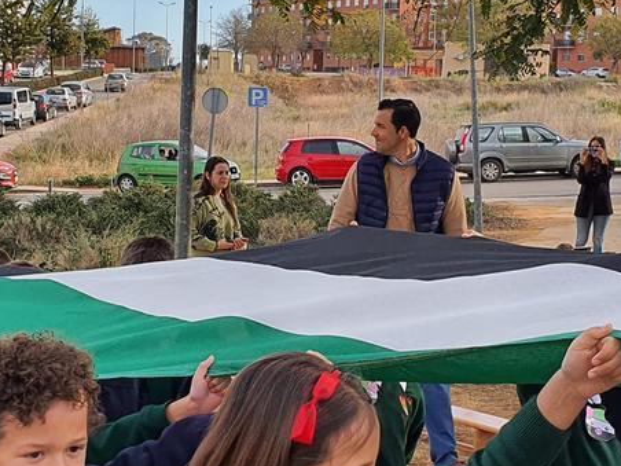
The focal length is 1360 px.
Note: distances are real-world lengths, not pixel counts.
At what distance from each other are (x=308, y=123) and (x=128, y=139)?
10.2 meters

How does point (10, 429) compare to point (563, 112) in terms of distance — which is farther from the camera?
point (563, 112)

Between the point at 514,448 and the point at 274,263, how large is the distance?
198cm

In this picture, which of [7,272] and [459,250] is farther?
[7,272]

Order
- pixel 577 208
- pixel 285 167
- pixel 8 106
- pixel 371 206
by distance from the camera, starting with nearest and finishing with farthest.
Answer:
pixel 371 206, pixel 577 208, pixel 285 167, pixel 8 106

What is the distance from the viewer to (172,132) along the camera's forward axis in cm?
4232

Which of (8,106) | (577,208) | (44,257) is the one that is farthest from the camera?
(8,106)

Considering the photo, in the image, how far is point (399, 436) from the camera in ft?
13.0

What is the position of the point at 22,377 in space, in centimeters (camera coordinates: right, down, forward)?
(-56, 28, 266)

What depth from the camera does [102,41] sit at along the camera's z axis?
74.2 meters

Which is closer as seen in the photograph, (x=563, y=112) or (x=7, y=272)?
(x=7, y=272)

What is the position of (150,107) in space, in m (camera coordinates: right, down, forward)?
(-5.50, -4.29, 46.75)

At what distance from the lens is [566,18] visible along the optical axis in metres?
7.93

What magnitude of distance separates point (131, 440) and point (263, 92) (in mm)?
24713

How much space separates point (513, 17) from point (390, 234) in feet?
13.6

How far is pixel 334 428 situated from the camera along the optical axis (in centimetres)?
221

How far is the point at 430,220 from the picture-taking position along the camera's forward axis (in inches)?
271

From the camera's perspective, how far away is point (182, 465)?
3012mm

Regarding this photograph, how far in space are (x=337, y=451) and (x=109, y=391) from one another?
7.80ft

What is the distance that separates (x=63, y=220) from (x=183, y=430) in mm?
12825

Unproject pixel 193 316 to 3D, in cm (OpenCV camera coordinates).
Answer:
(-32, 23, 374)

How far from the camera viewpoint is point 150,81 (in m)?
62.8

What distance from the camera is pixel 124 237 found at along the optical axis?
15.1 meters
